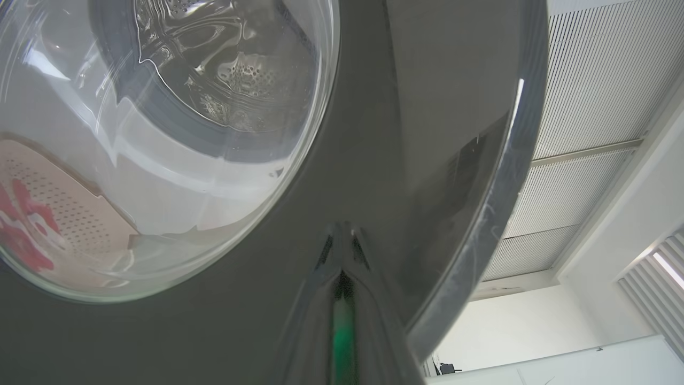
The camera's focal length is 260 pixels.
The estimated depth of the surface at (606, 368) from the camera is 1.15 m.
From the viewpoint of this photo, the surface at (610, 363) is 1.16 m away.
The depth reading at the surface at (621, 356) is 1.17 m.
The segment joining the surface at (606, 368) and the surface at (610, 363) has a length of 0.04 m.
